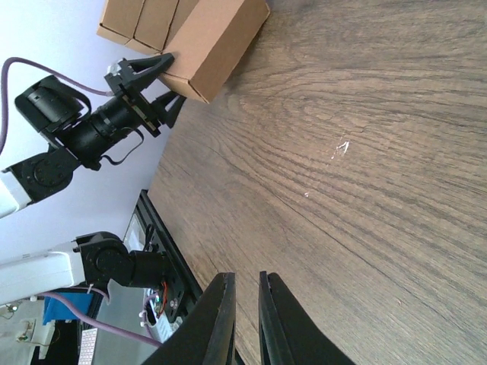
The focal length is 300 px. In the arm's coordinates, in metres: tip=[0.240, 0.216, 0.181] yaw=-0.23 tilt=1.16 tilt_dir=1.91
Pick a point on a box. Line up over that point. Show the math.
Box: at (211, 41)
Going straight down, the gripper lands at: (453, 307)
Gap right in the picture ≈ -0.184 m
Gap up in the picture ≈ 0.356 m
Picture right, in the arm's axes = (cos(yaw), sin(yaw)) = (cos(-0.23), sin(-0.23)) = (0.974, -0.228)
Picture up, in the arm's axes = (-sin(yaw), cos(yaw)) = (0.228, 0.974)
Move = gap right · picture right + gap up · picture up = -0.184 · (0.974, -0.228) + 0.356 · (0.228, 0.974) = (-0.098, 0.389) m
New position = tip + move = (0.240, 0.216) + (-0.098, 0.389) = (0.142, 0.605) m
Length of the move = √((-0.098)² + 0.389²) = 0.401 m
Lined up already (within 0.02 m)? 0.401 ≥ 0.02, so no
